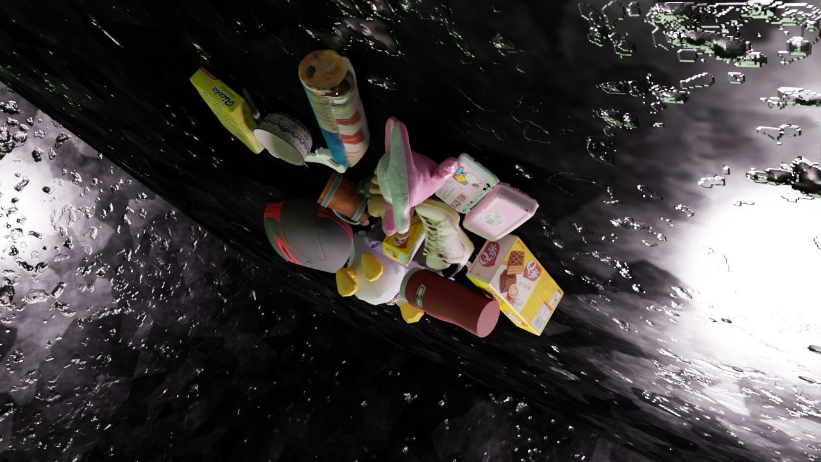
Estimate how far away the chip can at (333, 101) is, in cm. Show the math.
Edges: (314, 50), (359, 160)
Actual size across the view ≈ 18.6 cm
Size in the image = √((359 - 314)² + (160 - 50)²) = 119 px
Focal length ≈ 590 px
Distance = focal length · actual size / size in the image = 590 · 18.6 / 119 = 92.2 cm
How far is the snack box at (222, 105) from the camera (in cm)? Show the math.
Edges: (191, 75), (264, 148)
Actual size across the view ≈ 20.6 cm
Size in the image = √((264 - 191)² + (148 - 75)²) = 103 px
Distance = focal length · actual size / size in the image = 590 · 20.6 / 103 = 118.0 cm
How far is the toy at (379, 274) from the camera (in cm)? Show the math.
Edges: (337, 270), (424, 313)
Actual size across the view ≈ 23.4 cm
Size in the image = √((424 - 337)² + (313 - 270)²) = 97 px
Distance = focal length · actual size / size in the image = 590 · 23.4 / 97 = 142.3 cm
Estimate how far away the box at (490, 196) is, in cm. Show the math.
Edges: (457, 157), (536, 211)
Actual size across the view ≈ 16.0 cm
Size in the image = √((536 - 457)² + (211 - 157)²) = 96 px
Distance = focal length · actual size / size in the image = 590 · 16.0 / 96 = 98.3 cm
